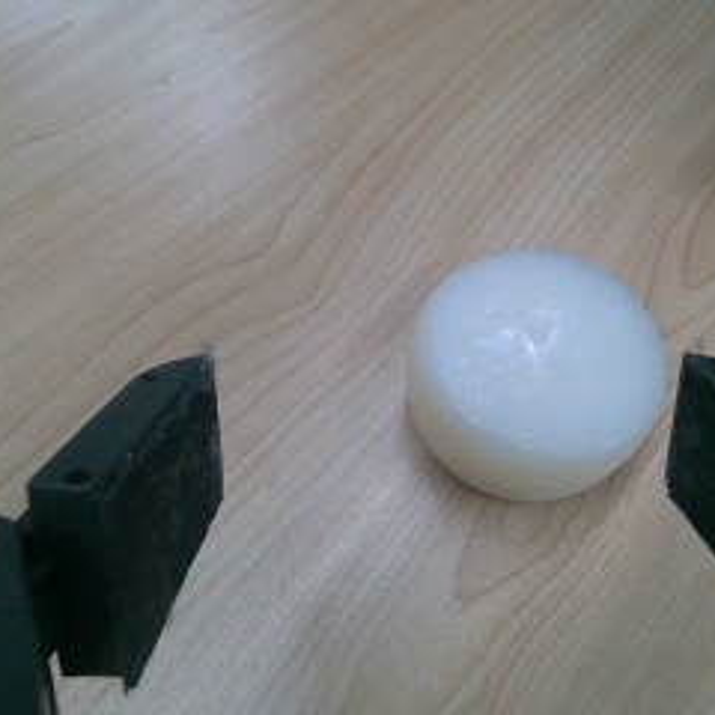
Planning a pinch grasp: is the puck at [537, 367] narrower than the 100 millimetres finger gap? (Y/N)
Y
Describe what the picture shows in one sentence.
A rounded white object with a flat, slightly shiny top sits on a light wood-grain surface between two black gripper jaws.
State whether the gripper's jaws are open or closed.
The gripper's jaws are open.
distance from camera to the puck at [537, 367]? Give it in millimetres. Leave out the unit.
155
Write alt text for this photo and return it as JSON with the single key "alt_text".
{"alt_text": "A smooth, round white object with a flattened top on a wood-grain surface, with black gripper jaws at the left and right edges."}
